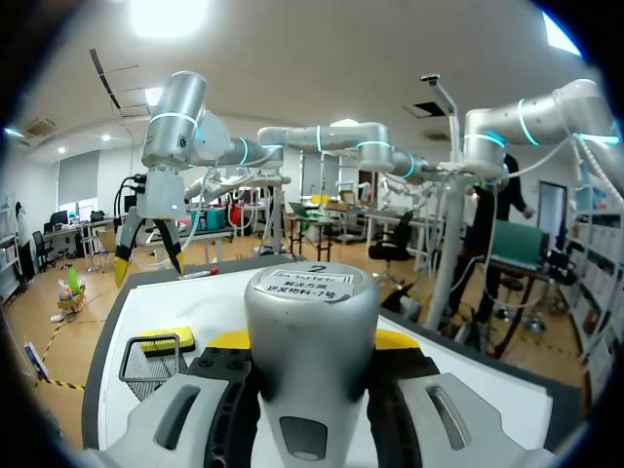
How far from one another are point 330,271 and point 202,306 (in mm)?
476

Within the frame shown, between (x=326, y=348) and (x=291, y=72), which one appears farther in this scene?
(x=291, y=72)

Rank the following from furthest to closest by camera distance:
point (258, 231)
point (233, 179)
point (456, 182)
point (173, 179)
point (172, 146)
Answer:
point (258, 231), point (233, 179), point (456, 182), point (173, 179), point (172, 146)

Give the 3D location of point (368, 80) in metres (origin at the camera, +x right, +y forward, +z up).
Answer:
(0.667, 2.045, 2.117)

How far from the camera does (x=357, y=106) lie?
2915 millimetres

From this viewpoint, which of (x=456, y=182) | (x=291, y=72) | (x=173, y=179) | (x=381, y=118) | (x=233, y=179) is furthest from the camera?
(x=381, y=118)

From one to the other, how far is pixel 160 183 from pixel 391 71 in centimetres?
272.2

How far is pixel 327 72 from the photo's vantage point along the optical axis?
1.96 m

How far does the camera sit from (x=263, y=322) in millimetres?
63

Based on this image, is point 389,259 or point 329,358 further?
point 389,259

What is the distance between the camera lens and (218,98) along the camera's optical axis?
8.070 feet

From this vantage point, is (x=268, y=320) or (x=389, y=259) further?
(x=389, y=259)

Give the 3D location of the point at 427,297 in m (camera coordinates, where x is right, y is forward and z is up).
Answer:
(1.206, 1.975, -0.618)

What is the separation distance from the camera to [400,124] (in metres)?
3.34

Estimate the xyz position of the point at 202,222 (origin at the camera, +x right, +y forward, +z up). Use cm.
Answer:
(-90.9, 145.3, 14.8)

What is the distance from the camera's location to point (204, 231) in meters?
1.45

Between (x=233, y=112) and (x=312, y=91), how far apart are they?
1.62 meters

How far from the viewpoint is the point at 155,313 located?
360mm

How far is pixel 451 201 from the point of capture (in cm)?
84.6

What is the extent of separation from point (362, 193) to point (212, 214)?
4.67 m

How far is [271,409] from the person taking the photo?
0.07m

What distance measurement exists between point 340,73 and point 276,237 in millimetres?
2262

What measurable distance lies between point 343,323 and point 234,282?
60.2cm
